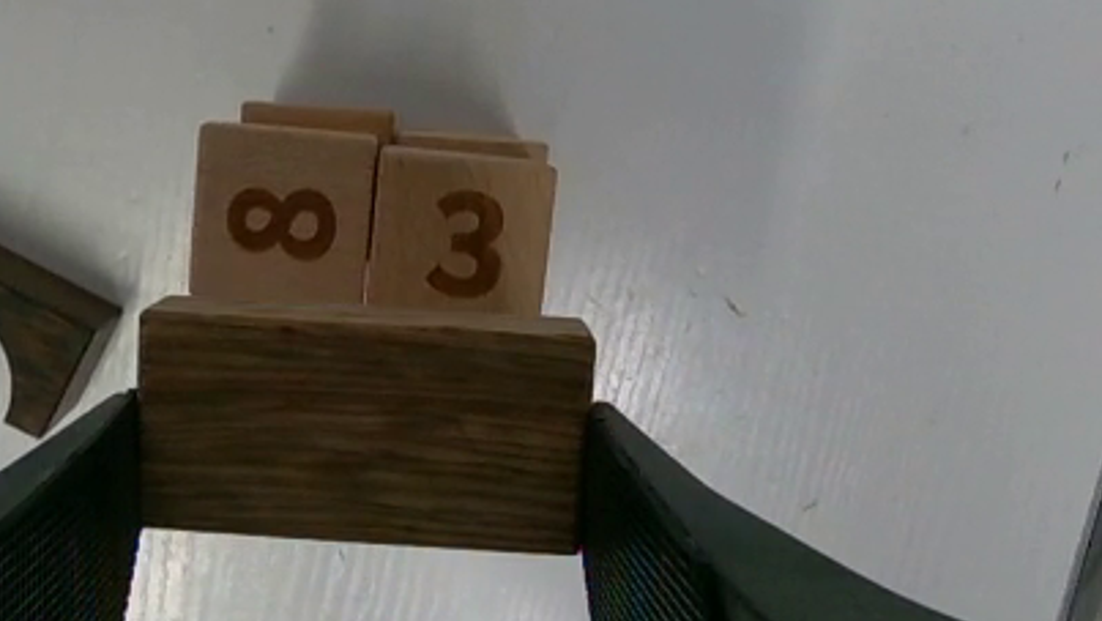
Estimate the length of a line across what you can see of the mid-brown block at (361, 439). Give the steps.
Real span ~ 3.1 cm
Opposite edges: (356, 540), (368, 310)
Apparent span = sqrt((368 - 356)**2 + (540 - 310)**2) = 230 px
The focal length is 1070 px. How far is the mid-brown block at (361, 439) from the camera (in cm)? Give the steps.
Depth = focal length * real span / apparent span = 1070 * 3.1 / 230 = 14.4 cm
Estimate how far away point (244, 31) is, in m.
0.261
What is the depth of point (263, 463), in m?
0.141
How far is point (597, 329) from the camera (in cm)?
27.4
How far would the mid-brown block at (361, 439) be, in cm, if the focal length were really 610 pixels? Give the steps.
Depth = focal length * real span / apparent span = 610 * 3.1 / 230 = 8.2 cm
